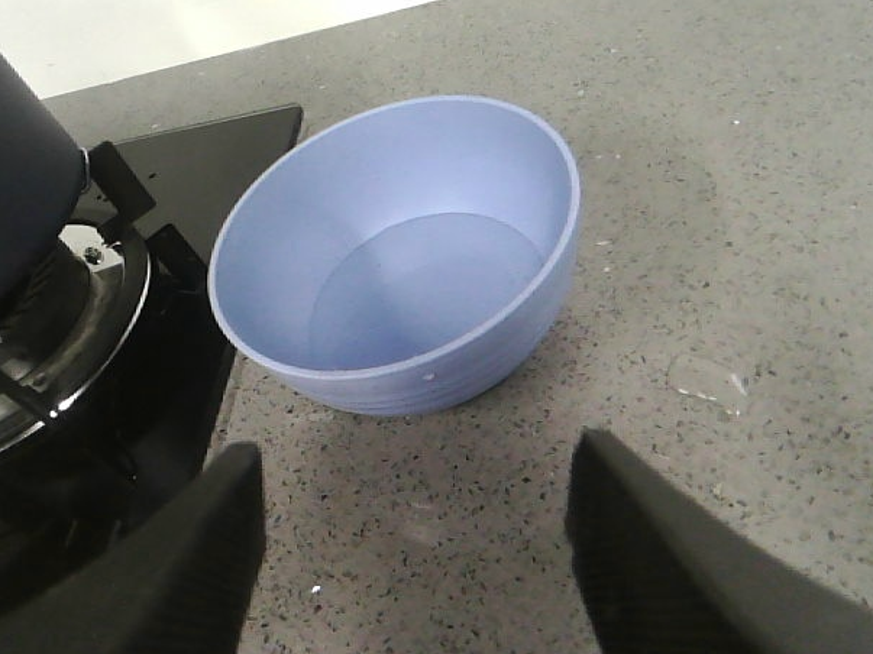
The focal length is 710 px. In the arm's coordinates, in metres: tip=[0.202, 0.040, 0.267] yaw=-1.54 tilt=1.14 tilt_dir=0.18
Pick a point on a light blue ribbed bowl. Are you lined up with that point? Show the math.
Light blue ribbed bowl: pixel (391, 266)
Where the gripper would land if lowered straight down: below the picture
Error right in the picture ≈ -0.051 m
Error up in the picture ≈ 0.187 m
Picture right, in the arm's axes = (cos(yaw), sin(yaw)) = (cos(-1.54), sin(-1.54)) = (0.031, -1.000)
Picture up, in the arm's axes = (-sin(yaw), cos(yaw)) = (1.000, 0.031)
Move = error right · picture right + error up · picture up = -0.051 · (0.031, -1.000) + 0.187 · (1.000, 0.031) = (0.185, 0.057) m
New position = tip + move = (0.202, 0.040) + (0.185, 0.057) = (0.387, 0.097) m
Distance to move = √(0.185² + 0.057²) = 0.194 m
Lined up (within 0.02 m)? 0.194 ≥ 0.02, so no
